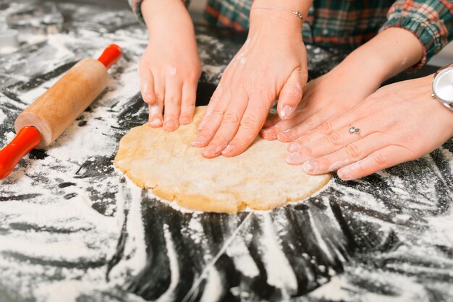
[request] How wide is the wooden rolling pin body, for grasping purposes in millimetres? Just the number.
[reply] 48
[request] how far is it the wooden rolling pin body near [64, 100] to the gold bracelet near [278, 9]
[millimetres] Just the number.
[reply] 286
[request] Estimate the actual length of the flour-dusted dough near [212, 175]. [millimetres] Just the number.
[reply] 231
